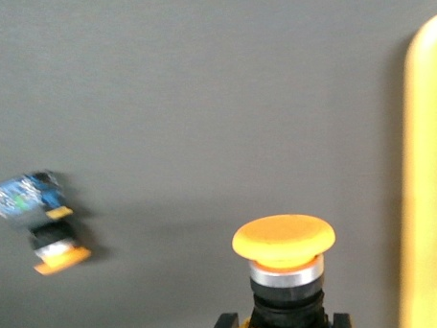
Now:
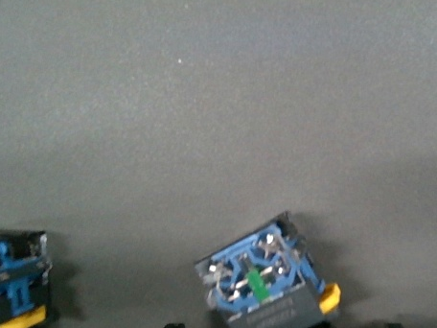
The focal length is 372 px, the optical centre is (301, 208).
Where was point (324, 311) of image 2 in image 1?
[50, 216]
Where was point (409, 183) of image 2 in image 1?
[103, 163]
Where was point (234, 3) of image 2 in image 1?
[12, 63]
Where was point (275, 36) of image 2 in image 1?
[35, 84]
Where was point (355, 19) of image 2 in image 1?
[74, 82]
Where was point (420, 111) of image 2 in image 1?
[107, 130]
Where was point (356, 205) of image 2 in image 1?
[78, 170]
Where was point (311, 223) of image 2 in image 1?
[57, 176]
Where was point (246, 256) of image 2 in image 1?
[12, 187]
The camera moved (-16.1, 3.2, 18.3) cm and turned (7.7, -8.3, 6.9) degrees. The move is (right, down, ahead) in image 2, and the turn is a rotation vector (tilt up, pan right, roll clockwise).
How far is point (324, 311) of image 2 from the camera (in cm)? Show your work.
Match in image 1: (50, 216)
Lens distortion: small
With the camera's turn undone = (50, 216) rotated by (-7.7, 8.3, -6.9) degrees = (124, 289)
Shift in x = 124 - 324 = -200 px
Pixels from centre = 124 - 301 = -177 px
Depth = (focal length * move right - pixels from centre * move ahead) / shift = (372 * (-16.1) - (-177) * 18.3) / (-200) = (-5989.2 - (-3239.1)) / (-200) = -2750.1 / (-200) = 13.8 cm
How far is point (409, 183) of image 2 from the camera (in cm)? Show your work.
Match in image 1: (103, 163)
Lens distortion: small
With the camera's turn undone = (103, 163) rotated by (-7.7, 8.3, -6.9) degrees = (167, 234)
Shift in x = 167 - 409 = -242 px
Pixels from centre = 167 - 301 = -134 px
Depth = (focal length * move right - pixels from centre * move ahead) / shift = (372 * (-16.1) - (-134) * 18.3) / (-242) = (-5989.2 - (-2452.2)) / (-242) = -3537 / (-242) = 14.6 cm
